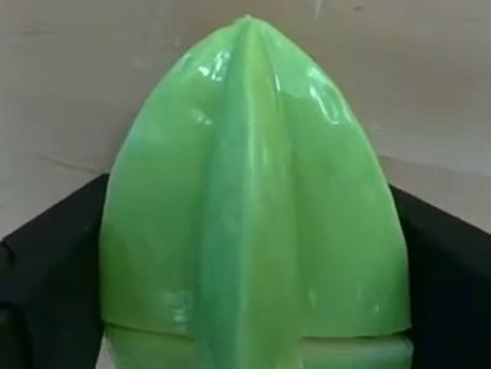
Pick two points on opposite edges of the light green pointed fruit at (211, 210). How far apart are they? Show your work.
True size ≈ 4.4 cm
Edge pixels: (106, 210), (394, 210)
Size in the image = 394 − 106 = 288 px
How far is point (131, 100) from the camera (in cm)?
10.5
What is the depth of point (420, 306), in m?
0.080
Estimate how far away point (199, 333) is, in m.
0.080
